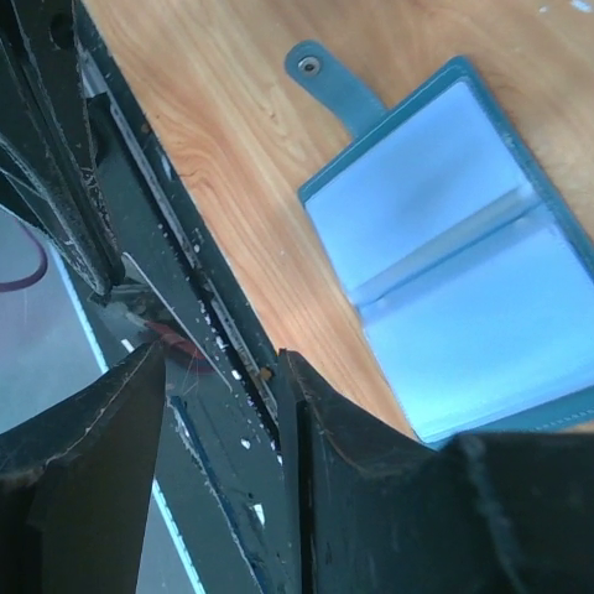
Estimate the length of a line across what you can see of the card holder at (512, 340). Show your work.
True size ≈ 9.9 cm
Edges: (355, 306), (547, 179)
Size in pixels = sqrt((547 - 355)^2 + (306 - 179)^2) = 230 px
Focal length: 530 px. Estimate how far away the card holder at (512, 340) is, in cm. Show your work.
Depth = focal length * true size / size in pixels = 530 * 9.9 / 230 = 22.8 cm
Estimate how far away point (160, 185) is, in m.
0.391
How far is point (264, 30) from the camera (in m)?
0.305
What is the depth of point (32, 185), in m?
0.168
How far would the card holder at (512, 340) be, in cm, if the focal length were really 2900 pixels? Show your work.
Depth = focal length * true size / size in pixels = 2900 * 9.9 / 230 = 124.8 cm
